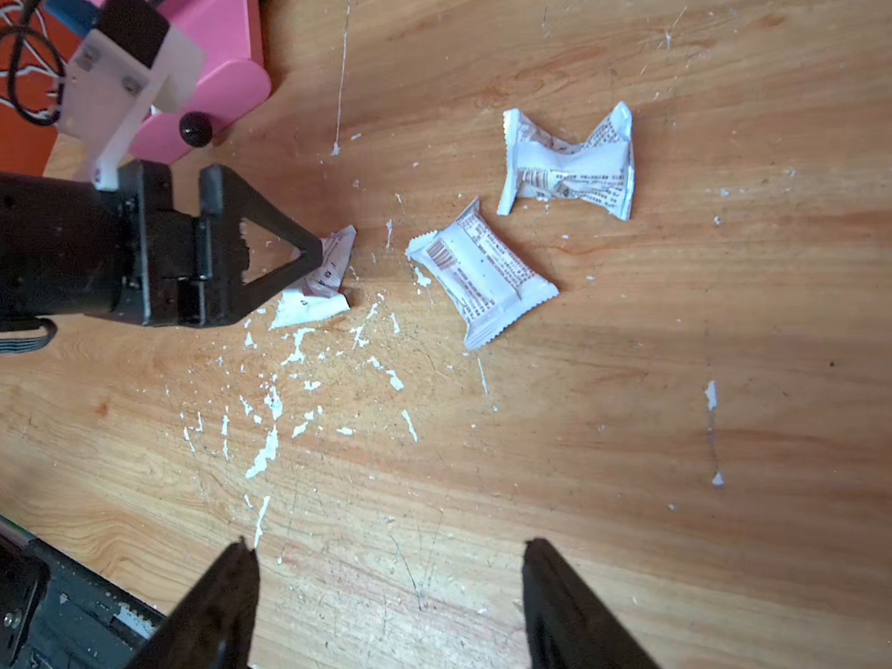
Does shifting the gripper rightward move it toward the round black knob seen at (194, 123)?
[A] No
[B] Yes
[A]
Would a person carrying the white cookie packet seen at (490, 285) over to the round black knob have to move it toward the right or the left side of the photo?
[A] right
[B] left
[B]
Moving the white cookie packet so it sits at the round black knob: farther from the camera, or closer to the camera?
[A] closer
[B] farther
[B]
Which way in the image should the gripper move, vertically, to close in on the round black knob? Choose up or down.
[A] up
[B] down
[A]
